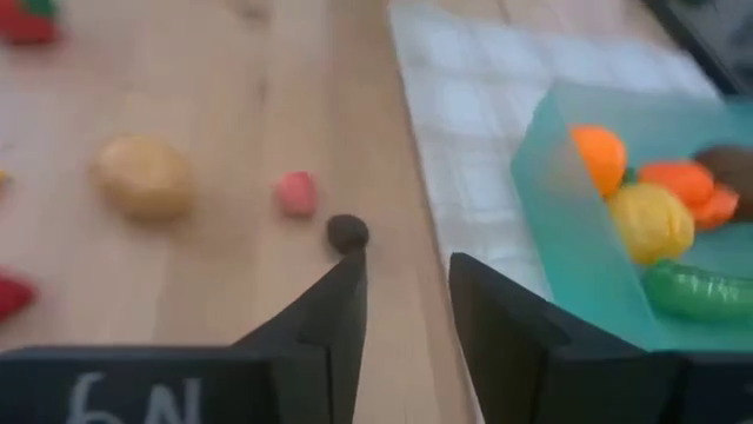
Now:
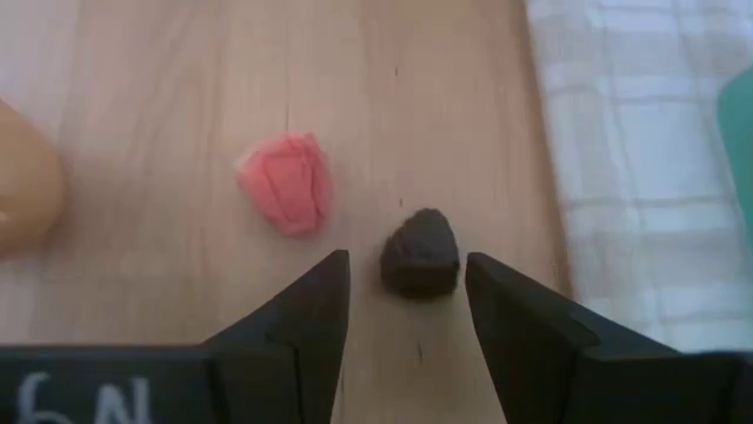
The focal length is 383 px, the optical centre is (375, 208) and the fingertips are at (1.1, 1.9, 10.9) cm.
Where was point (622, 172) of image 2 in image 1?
[462, 193]
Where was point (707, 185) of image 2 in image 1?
[506, 200]
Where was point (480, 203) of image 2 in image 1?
[389, 206]
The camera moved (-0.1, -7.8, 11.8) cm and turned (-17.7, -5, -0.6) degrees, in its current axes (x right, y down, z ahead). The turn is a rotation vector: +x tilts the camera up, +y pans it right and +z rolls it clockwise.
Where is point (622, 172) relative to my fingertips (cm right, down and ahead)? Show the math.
Match in image 1: (462, 193)
Lens distortion: small
Corrected for the turn = (462, 193) rotated by (17.7, 5, 0.6) degrees = (506, 68)
Disparity in x = 506 − 622 = -116 px
Pixels from centre = 506 − 375 = 131 px
Depth = (focal length × move right − pixels from centre × move ahead) ÷ disparity = (383 × (-0.1) − 131 × 11.8) ÷ (-116) = (-38.3 − 1545.8) ÷ (-116) = -1584.1 ÷ (-116) = 13.7 cm
Right of the camera ≈ 9.0 cm
Down from the camera ≈ -1.3 cm
From the fingertips = (right, down, depth) − fingertips = (9.0, -1.3, 13.7) − (1.1, 1.9, 10.9) = (7.9, -3.2, 2.8) cm
Between the fingers? no
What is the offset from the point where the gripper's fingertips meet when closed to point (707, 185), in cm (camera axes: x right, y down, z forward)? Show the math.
Match in image 1: (506, 200)
Lens distortion: small
Corrected for the turn = (506, 200) rotated by (17.7, 5, 0.6) degrees = (554, 76)
Disparity in x = 554 − 707 = -153 px
Pixels from centre = 554 − 375 = 179 px
Depth = (focal length × move right − pixels from centre × move ahead) ÷ disparity = (383 × (-0.1) − 179 × 11.8) ÷ (-153) = (-38.3 − 2112.2) ÷ (-153) = -2150.5 ÷ (-153) = 14.1 cm
Right of the camera ≈ 12.4 cm
Down from the camera ≈ -0.8 cm
From the fingertips = (right, down, depth) − fingertips = (12.4, -0.8, 14.1) − (1.1, 1.9, 10.9) = (11.3, -2.7, 3.2) cm
Between the fingers? no
